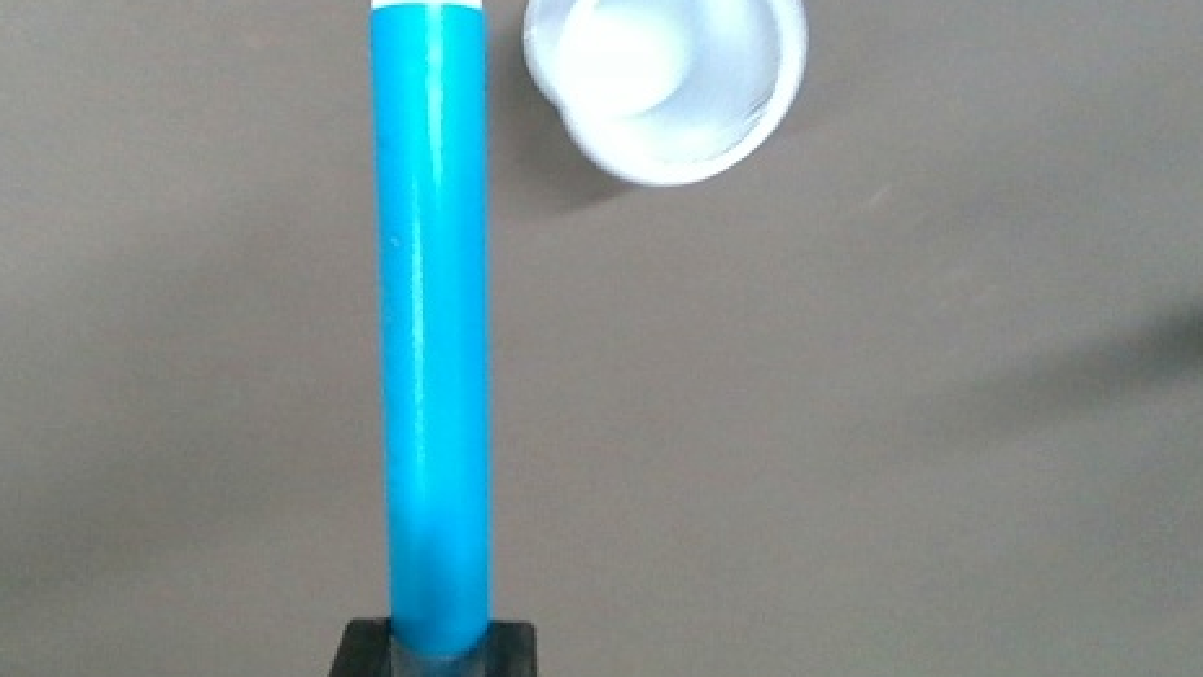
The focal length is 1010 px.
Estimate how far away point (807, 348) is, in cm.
53.1
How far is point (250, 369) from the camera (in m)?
0.505
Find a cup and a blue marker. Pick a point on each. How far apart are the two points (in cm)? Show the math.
Cup: pixel (665, 40), depth ≈ 44.9 cm
Blue marker: pixel (429, 14), depth ≈ 12.8 cm
Offset in the image plane ≈ 12.8 cm
Depth offset = 44.9 − 12.8 = 32.1 cm
Straight-line distance = √(offset in the image plane² + depth offset²) = √(12.8² + 32.1²) = 34.6 cm
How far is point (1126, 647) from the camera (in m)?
0.637
